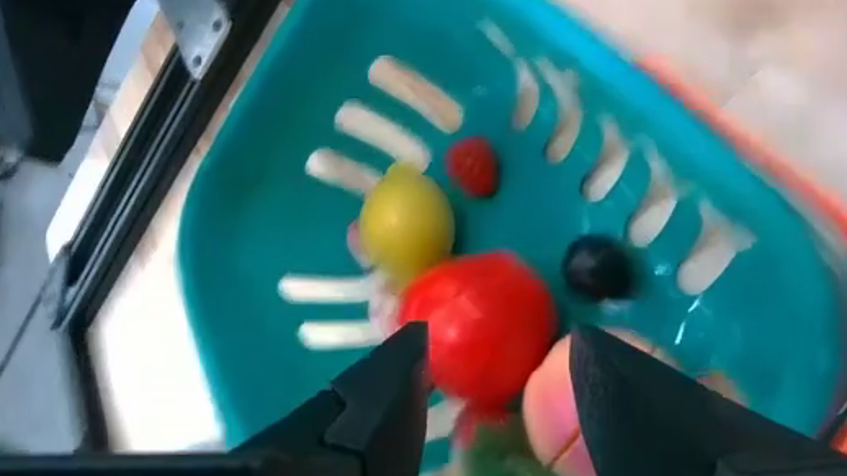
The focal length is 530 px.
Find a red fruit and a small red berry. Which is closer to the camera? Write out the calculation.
Red fruit: at (481, 327), depth ≈ 19.4 cm
Small red berry: at (473, 166), depth ≈ 23.8 cm
Depths: 19.4 < 23.8
Answer: red fruit
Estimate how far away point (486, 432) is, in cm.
20.0
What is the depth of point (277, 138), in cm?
23.3
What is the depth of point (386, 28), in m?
0.219
